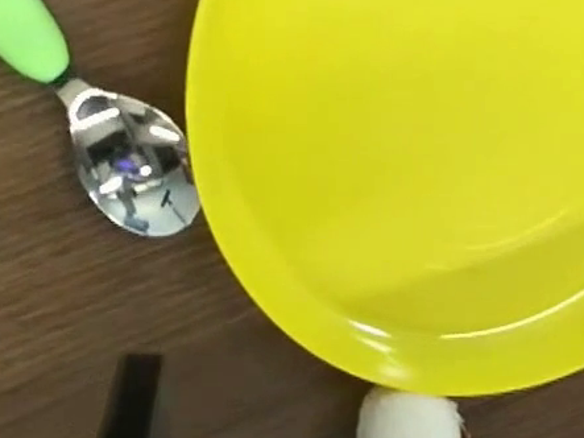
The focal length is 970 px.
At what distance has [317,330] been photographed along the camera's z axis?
276 millimetres

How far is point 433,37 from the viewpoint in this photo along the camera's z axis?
0.902ft

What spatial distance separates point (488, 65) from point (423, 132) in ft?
0.086

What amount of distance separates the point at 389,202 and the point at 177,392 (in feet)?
0.280

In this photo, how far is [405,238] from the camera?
28.8 centimetres

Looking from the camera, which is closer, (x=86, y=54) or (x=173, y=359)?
(x=86, y=54)

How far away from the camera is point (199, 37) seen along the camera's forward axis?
24.4 cm

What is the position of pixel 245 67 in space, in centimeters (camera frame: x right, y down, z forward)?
(-1.2, -4.0, 26.0)

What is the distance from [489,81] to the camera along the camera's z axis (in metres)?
0.283

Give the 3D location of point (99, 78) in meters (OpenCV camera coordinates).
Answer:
(-0.052, -0.037, 0.260)

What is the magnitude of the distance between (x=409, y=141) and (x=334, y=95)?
0.027m

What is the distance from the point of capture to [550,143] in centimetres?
29.2

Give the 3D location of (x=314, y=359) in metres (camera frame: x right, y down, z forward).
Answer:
(0.007, 0.044, 0.298)

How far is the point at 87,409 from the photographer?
285 millimetres

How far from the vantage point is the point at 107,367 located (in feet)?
0.928

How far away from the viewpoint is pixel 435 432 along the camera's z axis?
0.278 m

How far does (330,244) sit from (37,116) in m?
0.089

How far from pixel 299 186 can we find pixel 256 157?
0.052 feet

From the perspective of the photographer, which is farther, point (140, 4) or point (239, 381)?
point (239, 381)

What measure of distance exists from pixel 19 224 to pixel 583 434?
0.659ft

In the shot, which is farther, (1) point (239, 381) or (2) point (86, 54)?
(1) point (239, 381)
